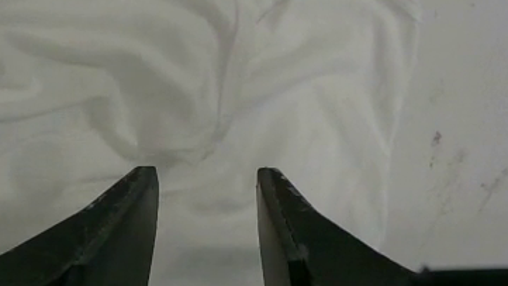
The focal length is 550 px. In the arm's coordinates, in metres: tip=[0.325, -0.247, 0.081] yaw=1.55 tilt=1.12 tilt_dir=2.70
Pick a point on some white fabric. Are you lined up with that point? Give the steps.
White fabric: pixel (190, 19)
Where the gripper would land, going straight down: (92, 176)
Error right in the image ≈ 0.043 m
Error up in the image ≈ 0.065 m
Image right, in the arm's axes = (cos(yaw), sin(yaw)) = (cos(1.55), sin(1.55)) = (0.021, 1.000)
Image up, in the arm's axes = (-sin(yaw), cos(yaw)) = (-1.000, 0.021)
Move = error right * image right + error up * image up = 0.043 * (0.021, 1.000) + 0.065 * (-1.000, 0.021) = (-0.064, 0.044) m
New position = tip + move = (0.325, -0.247) + (-0.064, 0.044) = (0.261, -0.203) m
Length of the move = sqrt((-0.064)^2 + 0.044^2) = 0.078 m
Lined up (within 0.02 m)? 0.078 >= 0.02, so no
